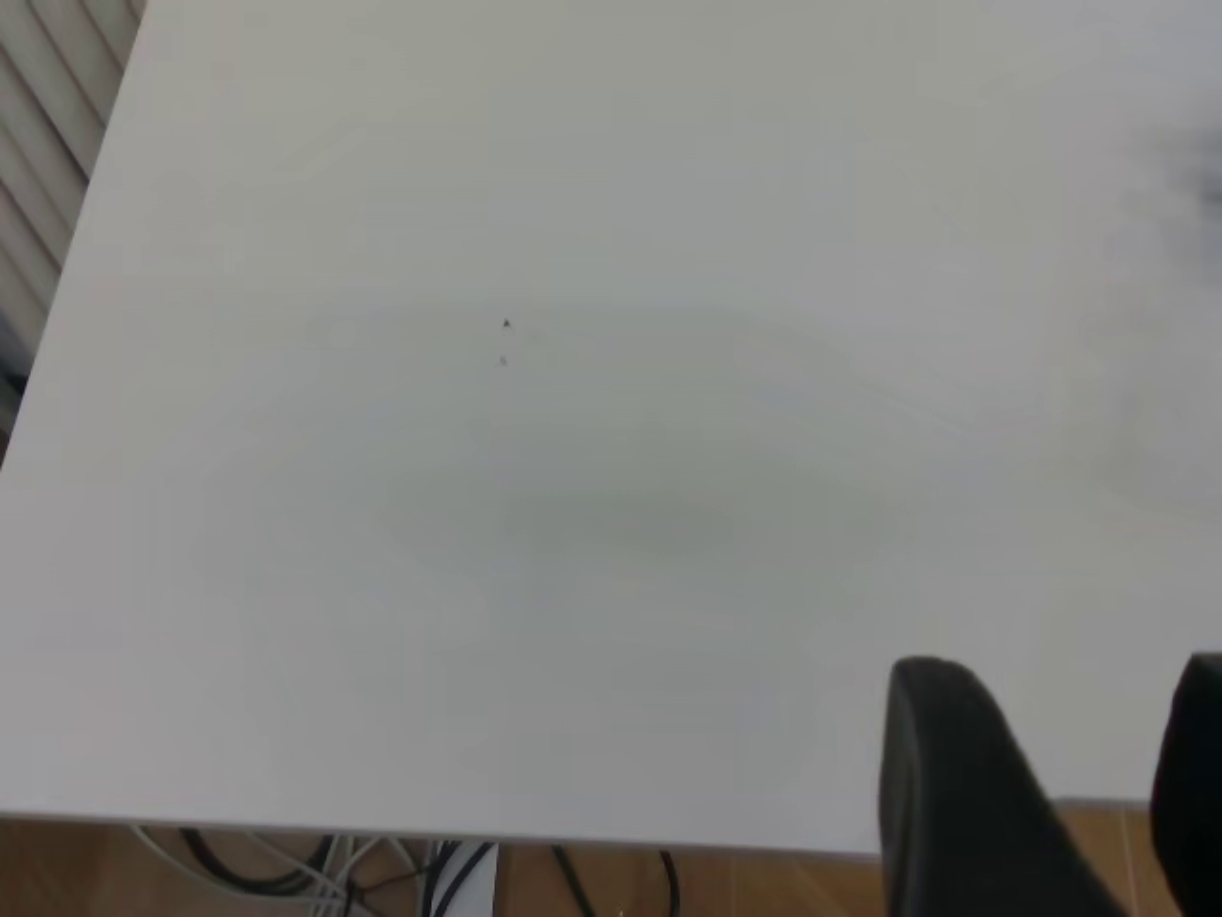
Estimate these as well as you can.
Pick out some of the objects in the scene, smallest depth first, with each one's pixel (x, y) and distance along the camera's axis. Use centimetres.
1. white radiator: [62, 62]; 71.9 cm
2. black cable: [293, 881]; 146.6 cm

